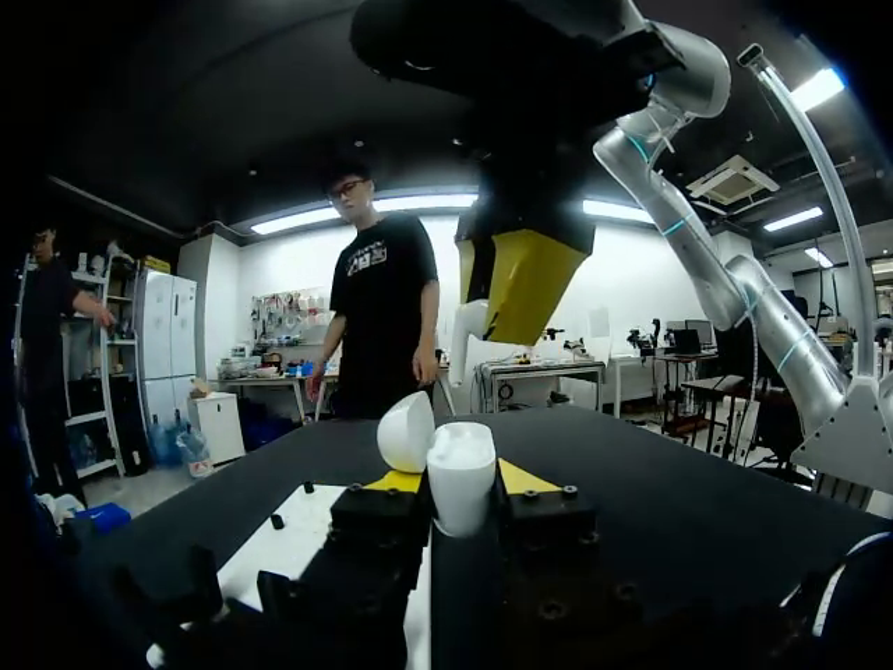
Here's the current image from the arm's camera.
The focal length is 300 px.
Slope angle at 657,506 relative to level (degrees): 0
